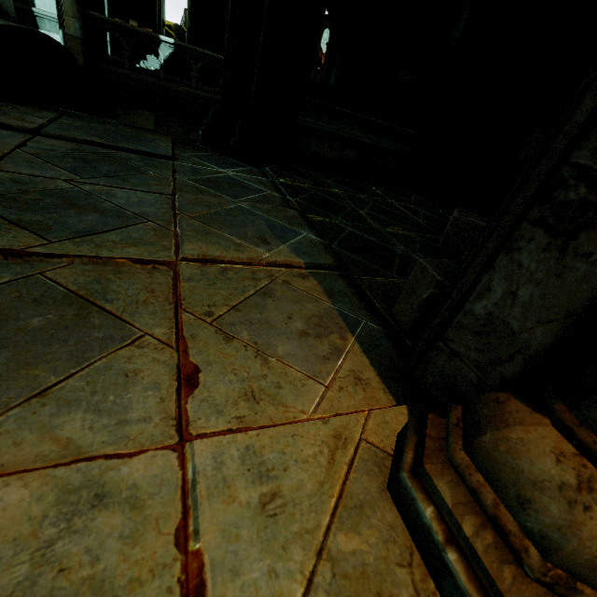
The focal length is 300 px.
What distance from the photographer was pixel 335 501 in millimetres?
727

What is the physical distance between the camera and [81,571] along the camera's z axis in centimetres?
55

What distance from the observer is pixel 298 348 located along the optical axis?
1.18m

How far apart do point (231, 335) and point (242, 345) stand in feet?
0.22

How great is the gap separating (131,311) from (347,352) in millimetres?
867

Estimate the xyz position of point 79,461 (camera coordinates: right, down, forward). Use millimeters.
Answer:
(-503, 375, 687)

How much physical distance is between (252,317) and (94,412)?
0.62m

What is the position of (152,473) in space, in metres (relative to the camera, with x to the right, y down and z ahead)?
(-0.35, 0.41, 0.71)

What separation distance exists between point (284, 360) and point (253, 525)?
1.75 ft

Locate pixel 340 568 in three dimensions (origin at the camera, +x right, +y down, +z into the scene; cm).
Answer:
(9, 56, 62)

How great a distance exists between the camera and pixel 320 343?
1.24 m

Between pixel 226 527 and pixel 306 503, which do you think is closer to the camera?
pixel 226 527

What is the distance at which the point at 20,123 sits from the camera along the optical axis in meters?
2.36

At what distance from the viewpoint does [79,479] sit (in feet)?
2.16

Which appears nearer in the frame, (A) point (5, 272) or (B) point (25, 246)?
(A) point (5, 272)

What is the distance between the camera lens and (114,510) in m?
0.63

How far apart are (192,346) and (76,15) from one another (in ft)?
42.2

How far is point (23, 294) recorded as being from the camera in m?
1.08

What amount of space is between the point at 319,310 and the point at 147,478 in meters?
0.94

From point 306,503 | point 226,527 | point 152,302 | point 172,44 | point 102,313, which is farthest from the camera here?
point 172,44

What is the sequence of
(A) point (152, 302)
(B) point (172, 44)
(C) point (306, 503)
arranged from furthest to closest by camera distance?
1. (B) point (172, 44)
2. (A) point (152, 302)
3. (C) point (306, 503)

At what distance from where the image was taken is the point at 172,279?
4.51ft
